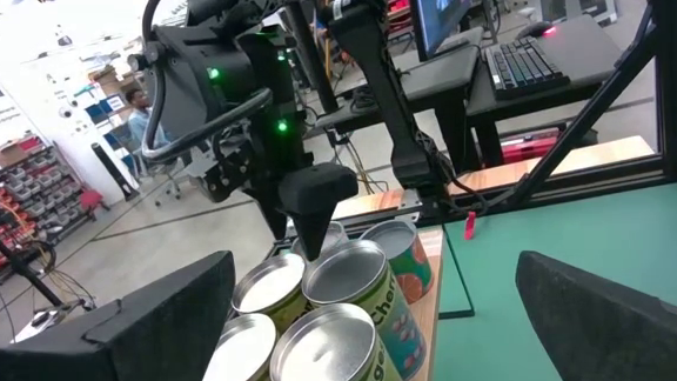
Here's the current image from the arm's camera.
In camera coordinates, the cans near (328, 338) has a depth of 9 inches.
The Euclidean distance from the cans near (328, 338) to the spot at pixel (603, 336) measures 7 inches.
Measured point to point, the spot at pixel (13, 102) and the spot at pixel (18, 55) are 23 inches apart.
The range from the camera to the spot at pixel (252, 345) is 10 inches.
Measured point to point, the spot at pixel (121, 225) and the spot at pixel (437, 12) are 205 inches apart.
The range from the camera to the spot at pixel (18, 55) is 189 inches.
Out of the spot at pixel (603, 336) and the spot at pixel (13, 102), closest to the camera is the spot at pixel (603, 336).
